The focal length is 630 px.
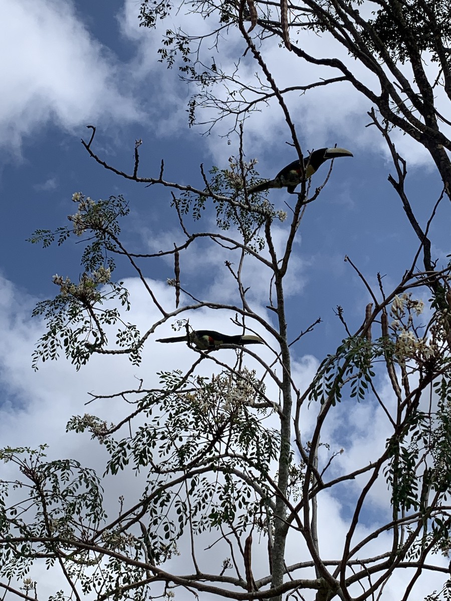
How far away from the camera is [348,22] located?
6.31 meters

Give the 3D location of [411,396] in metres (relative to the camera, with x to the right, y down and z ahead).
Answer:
(0.79, 0.41, 2.70)

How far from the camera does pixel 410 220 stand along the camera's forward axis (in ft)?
20.8

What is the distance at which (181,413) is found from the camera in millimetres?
3865

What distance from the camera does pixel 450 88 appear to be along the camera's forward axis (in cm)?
632

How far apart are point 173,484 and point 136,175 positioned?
2119 millimetres

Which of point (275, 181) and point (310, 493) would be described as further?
point (275, 181)

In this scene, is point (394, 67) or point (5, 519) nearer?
point (5, 519)

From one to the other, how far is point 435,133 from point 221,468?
147 inches

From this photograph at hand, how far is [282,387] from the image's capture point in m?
4.59

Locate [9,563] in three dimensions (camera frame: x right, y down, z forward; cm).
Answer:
(-150, 183, 441)

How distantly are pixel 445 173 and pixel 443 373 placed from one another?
3.42 metres

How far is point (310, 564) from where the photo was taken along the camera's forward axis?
4426mm

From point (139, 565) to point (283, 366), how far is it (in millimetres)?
1666

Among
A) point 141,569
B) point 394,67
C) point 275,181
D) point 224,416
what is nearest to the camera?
point 224,416

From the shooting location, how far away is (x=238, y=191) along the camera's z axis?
5.26 m

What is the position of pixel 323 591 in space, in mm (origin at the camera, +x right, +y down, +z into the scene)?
(546, 1617, 3523)

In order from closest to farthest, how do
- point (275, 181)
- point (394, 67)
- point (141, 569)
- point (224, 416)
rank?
point (224, 416) → point (141, 569) → point (275, 181) → point (394, 67)

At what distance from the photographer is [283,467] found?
14.3ft

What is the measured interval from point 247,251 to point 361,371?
2394 millimetres

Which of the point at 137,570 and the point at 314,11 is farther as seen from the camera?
the point at 314,11

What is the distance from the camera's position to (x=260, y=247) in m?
5.82

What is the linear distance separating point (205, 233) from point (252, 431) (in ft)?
5.68
